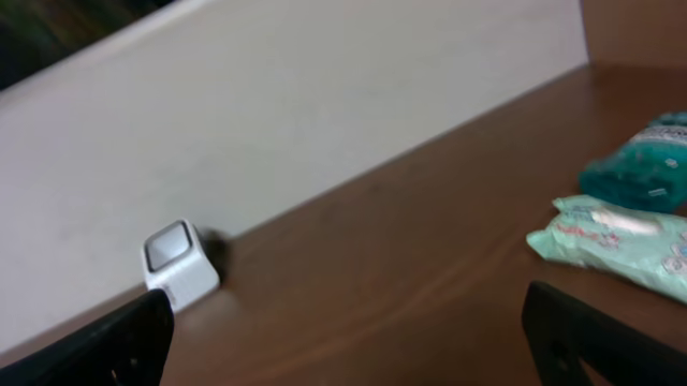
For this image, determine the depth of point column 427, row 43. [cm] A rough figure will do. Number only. 57
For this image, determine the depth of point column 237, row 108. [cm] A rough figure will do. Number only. 56
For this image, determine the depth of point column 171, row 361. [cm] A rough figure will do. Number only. 41
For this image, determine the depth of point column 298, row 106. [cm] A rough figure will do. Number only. 57
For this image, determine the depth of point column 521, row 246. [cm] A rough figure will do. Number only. 34
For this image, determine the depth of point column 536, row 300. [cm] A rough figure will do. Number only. 9
